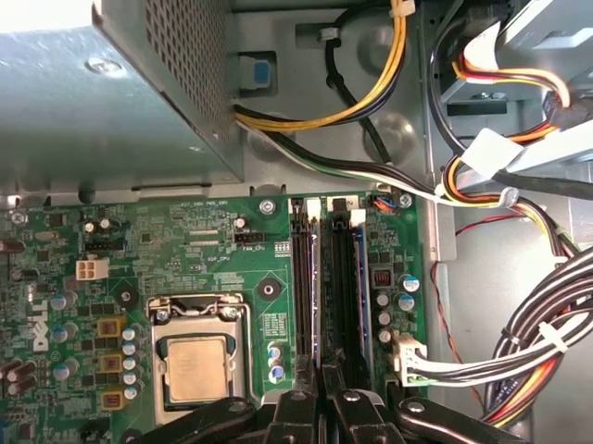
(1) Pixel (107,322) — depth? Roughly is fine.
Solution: That's 19 centimetres.
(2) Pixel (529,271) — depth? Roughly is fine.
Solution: That's 21 centimetres.
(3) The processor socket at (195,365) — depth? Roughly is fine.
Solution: That's 19 centimetres.
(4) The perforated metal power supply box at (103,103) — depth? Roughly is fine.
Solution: That's 8 centimetres.
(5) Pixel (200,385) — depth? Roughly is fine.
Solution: That's 19 centimetres.
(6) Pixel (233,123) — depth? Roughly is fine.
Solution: That's 18 centimetres.
